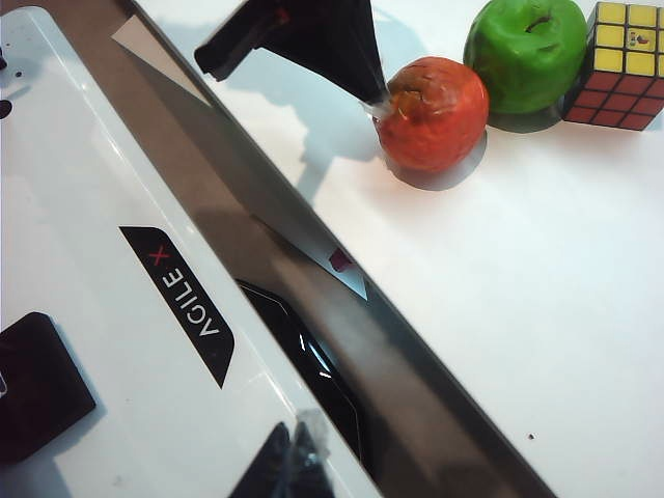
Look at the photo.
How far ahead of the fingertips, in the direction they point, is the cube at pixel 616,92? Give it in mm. ~264 millimetres
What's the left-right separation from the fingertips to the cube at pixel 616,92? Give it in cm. right: 18.9 centimetres
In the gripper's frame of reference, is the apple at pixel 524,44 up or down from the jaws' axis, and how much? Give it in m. up: 0.035 metres
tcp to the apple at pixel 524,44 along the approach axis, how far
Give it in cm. ~26.1 centimetres
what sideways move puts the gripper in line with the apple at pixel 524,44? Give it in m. right: 0.120 metres
